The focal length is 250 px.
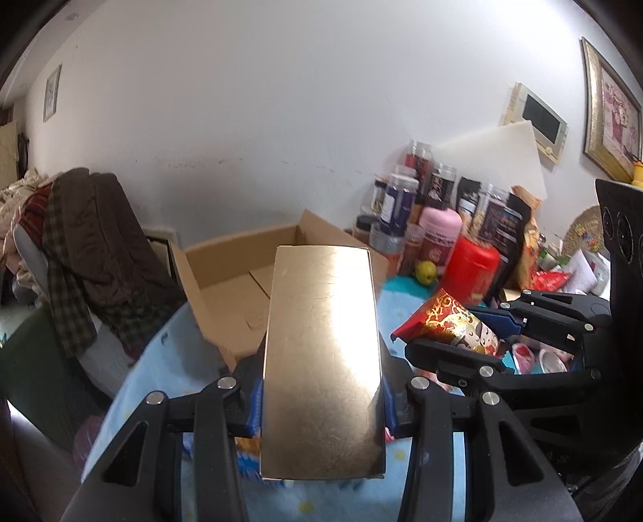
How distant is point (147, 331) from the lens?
0.619 meters

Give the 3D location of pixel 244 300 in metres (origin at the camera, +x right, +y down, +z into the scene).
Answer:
(-0.133, 0.050, 0.414)

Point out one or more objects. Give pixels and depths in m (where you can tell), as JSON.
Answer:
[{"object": "chair", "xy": [35, 257]}, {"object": "bench", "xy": [161, 361], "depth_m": 0.272}, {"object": "gold box", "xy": [322, 361], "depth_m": 0.087}]

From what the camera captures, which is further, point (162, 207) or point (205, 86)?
point (162, 207)

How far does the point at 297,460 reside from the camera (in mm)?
67

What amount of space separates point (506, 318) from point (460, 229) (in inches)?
18.53

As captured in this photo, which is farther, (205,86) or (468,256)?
(205,86)

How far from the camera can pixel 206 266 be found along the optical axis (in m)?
0.405

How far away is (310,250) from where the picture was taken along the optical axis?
115 mm

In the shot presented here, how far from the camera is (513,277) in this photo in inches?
17.03

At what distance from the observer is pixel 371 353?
89 mm

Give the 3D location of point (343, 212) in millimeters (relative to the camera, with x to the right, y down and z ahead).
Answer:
(65, -167, 680)

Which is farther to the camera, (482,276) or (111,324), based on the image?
(111,324)

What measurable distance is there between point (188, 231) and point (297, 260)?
2.852ft

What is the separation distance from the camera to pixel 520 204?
0.371m

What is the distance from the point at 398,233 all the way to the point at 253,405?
17.66 inches

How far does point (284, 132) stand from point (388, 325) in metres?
0.548

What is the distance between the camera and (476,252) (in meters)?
0.380
